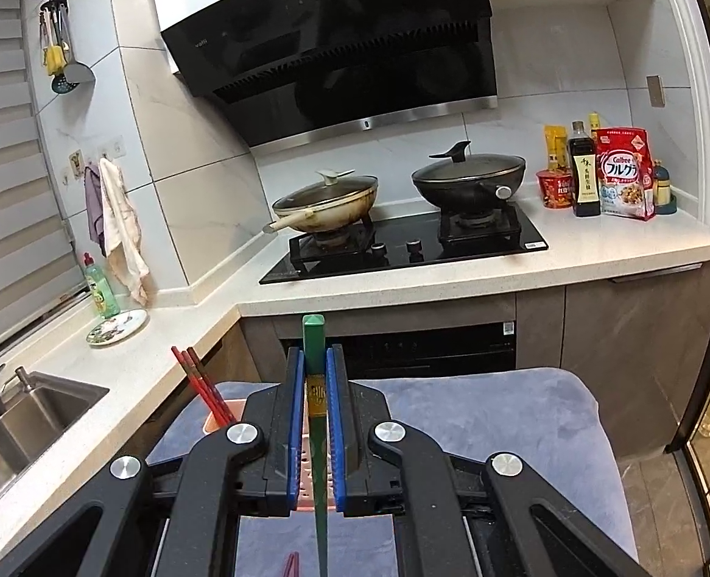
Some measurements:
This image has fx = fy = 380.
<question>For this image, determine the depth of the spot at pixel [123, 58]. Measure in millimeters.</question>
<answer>712 millimeters</answer>
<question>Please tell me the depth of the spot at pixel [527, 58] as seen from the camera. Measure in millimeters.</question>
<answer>1004 millimeters</answer>
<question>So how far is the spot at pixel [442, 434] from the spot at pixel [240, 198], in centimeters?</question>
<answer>106.4 centimeters</answer>
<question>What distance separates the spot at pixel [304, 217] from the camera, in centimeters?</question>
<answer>96.4 centimeters</answer>
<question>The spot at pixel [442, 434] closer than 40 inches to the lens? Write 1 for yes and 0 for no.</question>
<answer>1</answer>
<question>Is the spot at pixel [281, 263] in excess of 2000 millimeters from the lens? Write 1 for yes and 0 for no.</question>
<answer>0</answer>
